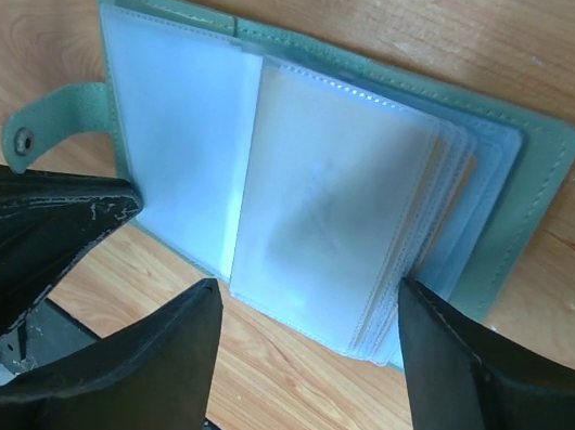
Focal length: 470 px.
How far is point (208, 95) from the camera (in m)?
0.151
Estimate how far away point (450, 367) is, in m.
0.089
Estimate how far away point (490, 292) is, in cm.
14.5
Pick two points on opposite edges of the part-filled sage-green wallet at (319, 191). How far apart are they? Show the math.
Actual span ≈ 17.5 cm
Opposite edges: (43, 98), (515, 258)
Span in pixels = √((515 - 43)² + (258 - 98)²) = 498 px
